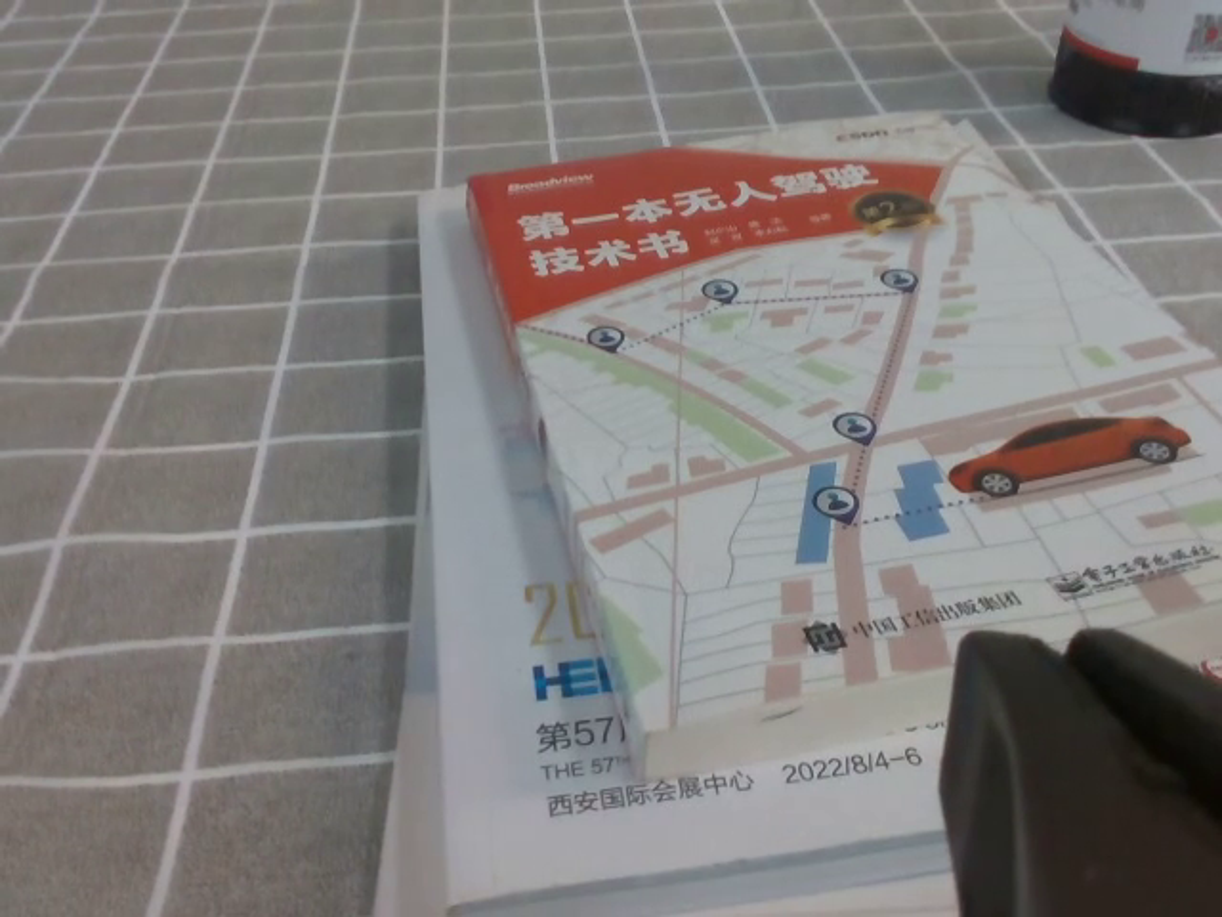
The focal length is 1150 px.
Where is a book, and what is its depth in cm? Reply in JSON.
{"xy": [860, 419], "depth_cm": 29.3}
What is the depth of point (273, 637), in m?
0.295
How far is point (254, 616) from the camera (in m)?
0.301
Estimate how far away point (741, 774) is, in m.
0.240
